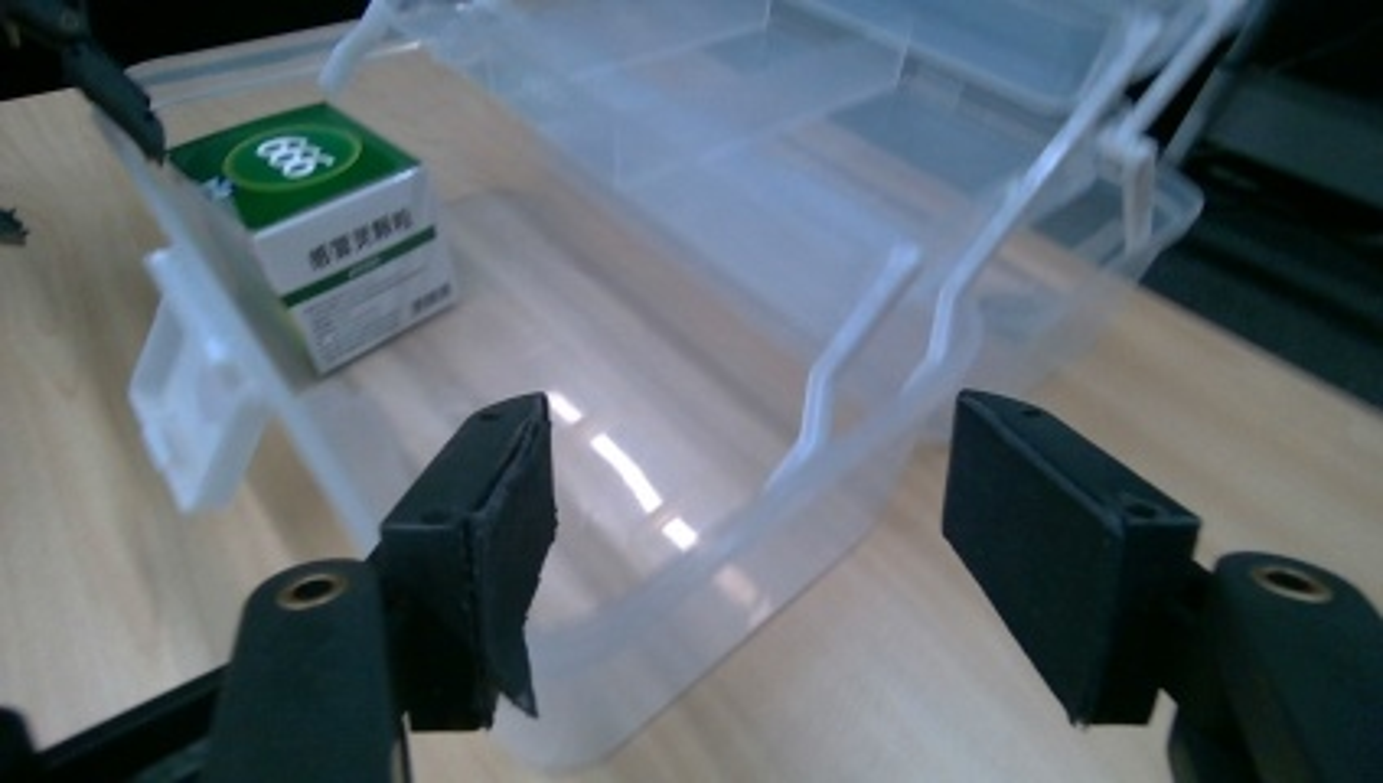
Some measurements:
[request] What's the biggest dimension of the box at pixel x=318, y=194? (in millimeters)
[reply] It measures roughly 110 millimeters.
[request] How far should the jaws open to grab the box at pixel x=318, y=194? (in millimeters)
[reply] Something like 76 millimeters.
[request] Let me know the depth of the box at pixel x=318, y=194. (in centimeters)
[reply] About 28.6 centimeters from the camera.
